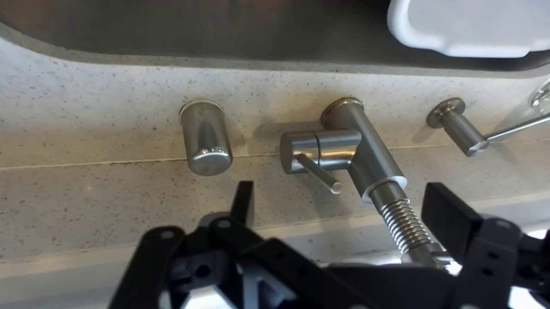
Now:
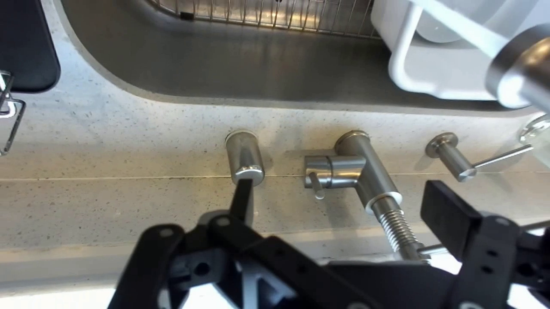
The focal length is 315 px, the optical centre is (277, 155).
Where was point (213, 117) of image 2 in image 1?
[159, 83]
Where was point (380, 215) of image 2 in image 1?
[382, 206]
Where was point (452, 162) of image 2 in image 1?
[460, 134]
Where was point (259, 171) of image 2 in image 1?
[225, 155]
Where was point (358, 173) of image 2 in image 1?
[352, 152]
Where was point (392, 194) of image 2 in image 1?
[395, 178]
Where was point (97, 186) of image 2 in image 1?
[9, 179]
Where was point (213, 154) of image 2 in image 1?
[165, 132]
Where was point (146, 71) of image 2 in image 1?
[59, 19]
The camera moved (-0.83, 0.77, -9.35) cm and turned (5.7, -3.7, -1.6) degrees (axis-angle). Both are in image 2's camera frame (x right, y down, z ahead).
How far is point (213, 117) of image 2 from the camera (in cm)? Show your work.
Same point in image 1: (159, 83)
Lens distortion: small
With the camera's turn undone = (159, 83) rotated by (-5.7, 3.7, 1.6) degrees = (185, 114)
Shift in x = 185 - 213 = -28 px
Pixels from centre = 185 - 277 = -92 px
Depth = (focal length * move right - pixels from centre * move ahead) / shift = (315 * (-0.83) - (-92) * (-9.35)) / (-28) = (-261.45 - 860.2) / (-28) = -1121.65 / (-28) = 40.1 cm
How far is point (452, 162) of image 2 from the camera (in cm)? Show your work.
Same point in image 1: (460, 134)
Lens distortion: small
With the camera's turn undone = (460, 134) rotated by (-5.7, 3.7, 1.6) degrees = (488, 171)
Shift in x = 488 - 452 = 36 px
Pixels from centre = 488 - 277 = 211 px
Depth = (focal length * move right - pixels from centre * move ahead) / shift = (315 * (-0.83) - 211 * (-9.35)) / 36 = (-261.45 - (-1972.85)) / 36 = 1711.4 / 36 = 47.5 cm
